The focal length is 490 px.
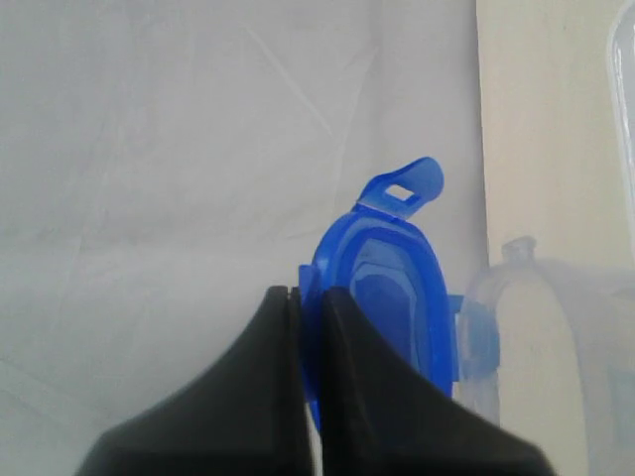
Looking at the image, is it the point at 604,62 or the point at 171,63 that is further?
the point at 171,63

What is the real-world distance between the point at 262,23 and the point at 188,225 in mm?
261

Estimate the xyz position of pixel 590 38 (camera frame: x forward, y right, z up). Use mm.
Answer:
(377, 211, 136)

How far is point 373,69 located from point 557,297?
32.9 cm

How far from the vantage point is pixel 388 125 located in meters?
0.58

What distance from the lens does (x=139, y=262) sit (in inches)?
21.04

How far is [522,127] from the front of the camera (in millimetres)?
477

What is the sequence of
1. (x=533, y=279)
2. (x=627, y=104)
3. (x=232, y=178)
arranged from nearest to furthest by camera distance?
1. (x=627, y=104)
2. (x=533, y=279)
3. (x=232, y=178)

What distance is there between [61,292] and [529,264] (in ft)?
1.56

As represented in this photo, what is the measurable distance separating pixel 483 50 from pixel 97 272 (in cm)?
49.8

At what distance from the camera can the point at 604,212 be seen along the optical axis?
35.6 cm

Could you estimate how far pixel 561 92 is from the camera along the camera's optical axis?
1.363 ft

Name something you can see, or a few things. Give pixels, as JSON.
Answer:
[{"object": "blue lid", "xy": [388, 288]}, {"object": "clear container", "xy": [540, 343]}]

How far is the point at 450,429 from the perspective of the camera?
63 mm

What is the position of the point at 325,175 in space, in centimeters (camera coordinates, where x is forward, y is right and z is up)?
(56.3, 1.2, 4.7)

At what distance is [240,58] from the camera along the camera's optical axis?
58.5cm

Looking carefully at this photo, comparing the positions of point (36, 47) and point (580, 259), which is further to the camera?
point (36, 47)

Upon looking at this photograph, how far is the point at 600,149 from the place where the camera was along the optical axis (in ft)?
1.19
